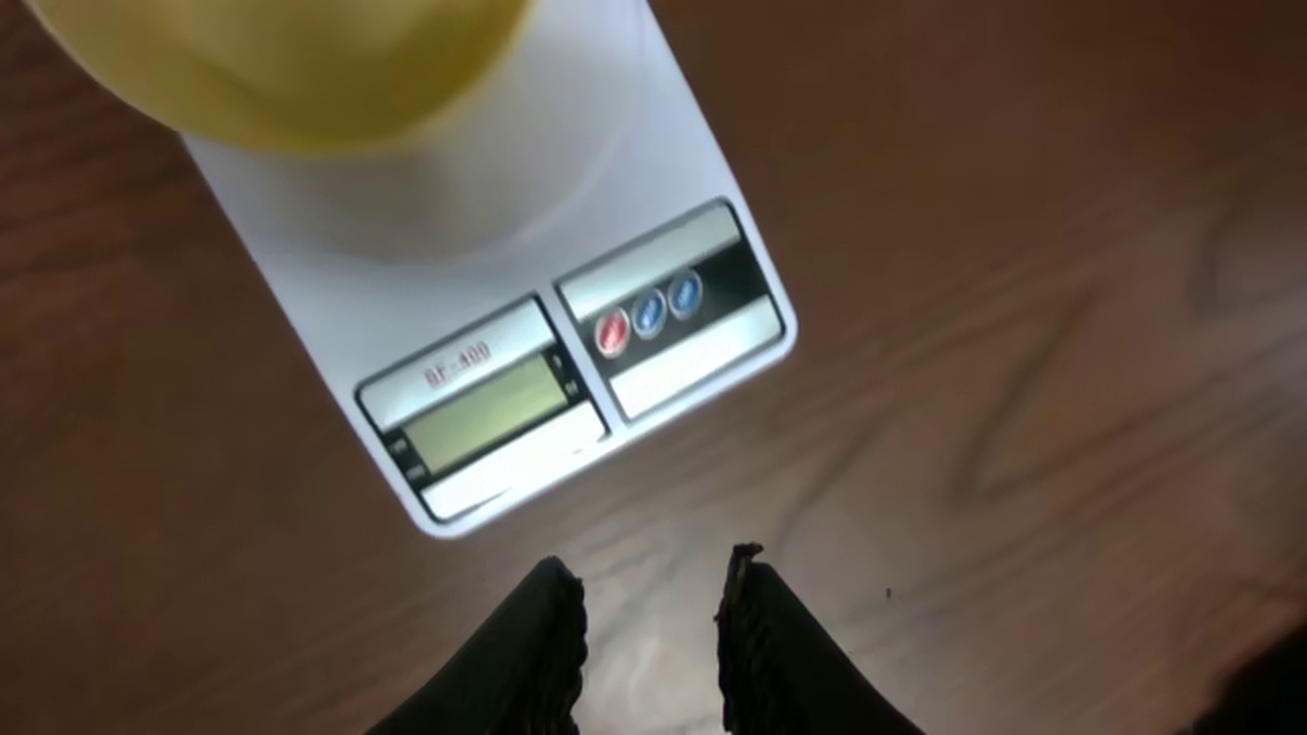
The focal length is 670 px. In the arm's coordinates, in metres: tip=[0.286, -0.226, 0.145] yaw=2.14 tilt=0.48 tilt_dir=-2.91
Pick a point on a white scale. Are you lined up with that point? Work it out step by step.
White scale: pixel (511, 350)
Spot straight below the gripper: (587, 463)
Error right in the picture ≈ -0.026 m
Error up in the picture ≈ 0.039 m
Picture right, in the arm's axes = (cos(yaw), sin(yaw)) = (cos(2.14), sin(2.14)) = (-0.539, 0.842)
Picture up, in the arm's axes = (-sin(yaw), cos(yaw)) = (-0.842, -0.539)
Move = error right * picture right + error up * picture up = -0.026 * (-0.539, 0.842) + 0.039 * (-0.842, -0.539) = (-0.019, -0.043) m
New position = tip + move = (0.286, -0.226) + (-0.019, -0.043) = (0.267, -0.269) m
Distance to move = sqrt((-0.019)^2 + (-0.043)^2) = 0.047 m
Lined up (within 0.02 m)? 0.047 >= 0.02, so no
